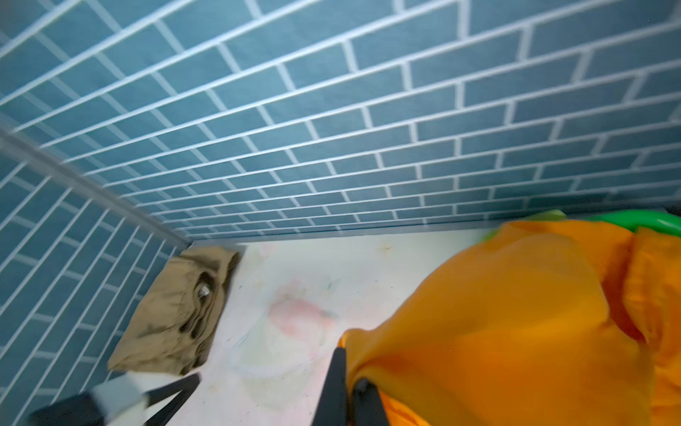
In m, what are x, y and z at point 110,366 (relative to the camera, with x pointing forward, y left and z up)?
(0.594, 0.587, -0.340)

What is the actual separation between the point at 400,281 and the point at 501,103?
0.34 m

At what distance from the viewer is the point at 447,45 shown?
0.27m

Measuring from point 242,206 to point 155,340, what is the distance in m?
0.35

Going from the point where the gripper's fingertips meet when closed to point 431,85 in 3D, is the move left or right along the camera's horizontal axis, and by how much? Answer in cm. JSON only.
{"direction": "right", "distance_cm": 11.1}

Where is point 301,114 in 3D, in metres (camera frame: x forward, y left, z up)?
(0.372, 0.068, 0.154)

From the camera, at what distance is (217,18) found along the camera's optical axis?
0.28m

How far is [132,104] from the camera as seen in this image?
0.40m

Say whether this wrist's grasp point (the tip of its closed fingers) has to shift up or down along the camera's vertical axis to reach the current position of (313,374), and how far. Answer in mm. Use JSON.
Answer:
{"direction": "down", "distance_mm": 234}

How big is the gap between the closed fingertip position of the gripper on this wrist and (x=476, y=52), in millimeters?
324

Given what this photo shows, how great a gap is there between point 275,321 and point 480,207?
0.50 meters

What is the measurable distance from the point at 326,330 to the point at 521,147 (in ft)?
1.52

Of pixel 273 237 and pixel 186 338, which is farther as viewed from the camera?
pixel 273 237

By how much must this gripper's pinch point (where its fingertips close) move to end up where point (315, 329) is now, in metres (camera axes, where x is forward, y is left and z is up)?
(0.422, 0.063, -0.171)

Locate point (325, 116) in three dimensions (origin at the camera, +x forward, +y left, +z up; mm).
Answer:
(373, 32, 150)

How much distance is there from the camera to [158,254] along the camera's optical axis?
2.408 ft

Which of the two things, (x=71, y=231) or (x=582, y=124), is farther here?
(x=71, y=231)

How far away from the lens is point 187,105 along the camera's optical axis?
0.39 metres

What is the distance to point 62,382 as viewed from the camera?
1.819 feet

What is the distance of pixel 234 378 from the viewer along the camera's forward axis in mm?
519

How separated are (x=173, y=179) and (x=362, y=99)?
47.3 cm

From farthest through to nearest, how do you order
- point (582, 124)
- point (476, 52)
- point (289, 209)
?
point (289, 209) > point (582, 124) > point (476, 52)

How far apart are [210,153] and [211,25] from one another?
0.746 ft

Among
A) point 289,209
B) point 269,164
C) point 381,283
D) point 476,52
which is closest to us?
point 476,52

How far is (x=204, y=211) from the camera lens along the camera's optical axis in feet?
2.12

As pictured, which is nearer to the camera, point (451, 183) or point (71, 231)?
point (451, 183)

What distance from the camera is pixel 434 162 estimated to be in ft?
1.34
